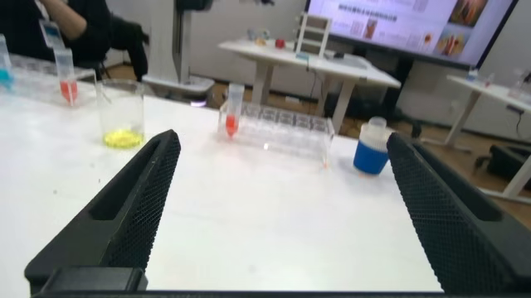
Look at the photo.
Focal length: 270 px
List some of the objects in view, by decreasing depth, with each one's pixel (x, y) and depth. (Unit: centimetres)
large display screen: [454, 31], 267.7 cm
red object: [280, 44], 214.0 cm
white desk: [512, 191], 202.4 cm
white desk: [265, 58], 171.8 cm
red object: [66, 87], 58.7 cm
red object: [231, 122], 57.1 cm
plastic centrifuge tube: [64, 59], 56.5 cm
plastic centrifuge tube: [236, 91], 53.3 cm
glass beaker: [120, 102], 44.7 cm
white desk: [234, 217], 39.3 cm

